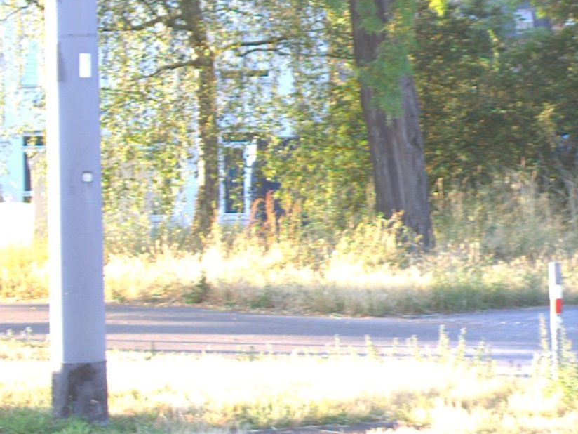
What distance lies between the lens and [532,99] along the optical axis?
38.0 m

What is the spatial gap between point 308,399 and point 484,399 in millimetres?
1158

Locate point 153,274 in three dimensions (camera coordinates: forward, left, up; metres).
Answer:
(28.25, 1.58, -0.67)

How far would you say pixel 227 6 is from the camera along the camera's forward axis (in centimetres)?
3570

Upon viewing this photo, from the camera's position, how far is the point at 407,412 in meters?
15.2

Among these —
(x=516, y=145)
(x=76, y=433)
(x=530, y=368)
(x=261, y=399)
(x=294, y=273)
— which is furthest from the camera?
(x=516, y=145)

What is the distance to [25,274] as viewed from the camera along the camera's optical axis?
29.6 metres

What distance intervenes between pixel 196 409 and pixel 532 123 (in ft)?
77.1

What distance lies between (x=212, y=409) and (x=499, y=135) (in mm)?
24565

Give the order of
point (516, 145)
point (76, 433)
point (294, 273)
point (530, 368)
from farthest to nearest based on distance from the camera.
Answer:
point (516, 145)
point (294, 273)
point (530, 368)
point (76, 433)

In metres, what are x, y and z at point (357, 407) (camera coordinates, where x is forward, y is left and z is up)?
(15.34, -0.43, -1.21)

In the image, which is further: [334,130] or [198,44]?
[334,130]

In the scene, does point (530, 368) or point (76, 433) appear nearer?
point (76, 433)

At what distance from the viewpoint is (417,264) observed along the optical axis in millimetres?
27099

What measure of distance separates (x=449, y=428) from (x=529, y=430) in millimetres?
500

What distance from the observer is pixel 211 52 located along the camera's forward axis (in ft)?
116

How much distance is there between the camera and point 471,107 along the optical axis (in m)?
39.1

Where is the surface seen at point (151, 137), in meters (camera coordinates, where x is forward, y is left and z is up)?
(37.54, 2.14, 1.22)

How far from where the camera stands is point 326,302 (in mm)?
25381

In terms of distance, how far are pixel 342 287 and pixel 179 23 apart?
53.7ft

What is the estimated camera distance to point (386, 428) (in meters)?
14.9

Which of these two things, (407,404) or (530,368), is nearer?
(407,404)

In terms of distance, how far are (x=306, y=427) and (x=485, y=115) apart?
80.7 ft
